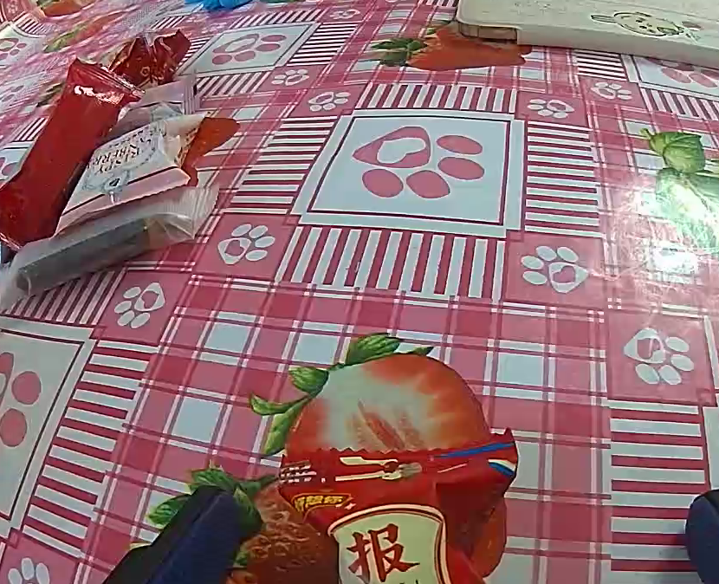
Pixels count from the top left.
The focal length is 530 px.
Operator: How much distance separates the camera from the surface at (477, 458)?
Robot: Roughly 89mm
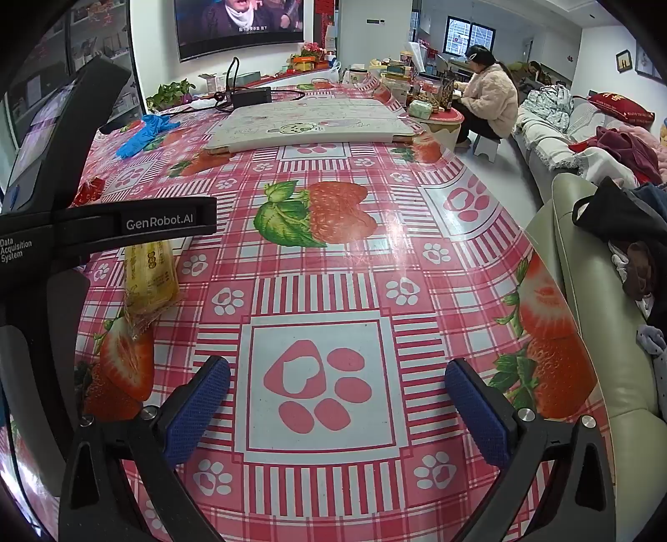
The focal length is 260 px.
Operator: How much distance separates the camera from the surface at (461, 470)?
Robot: Roughly 80mm
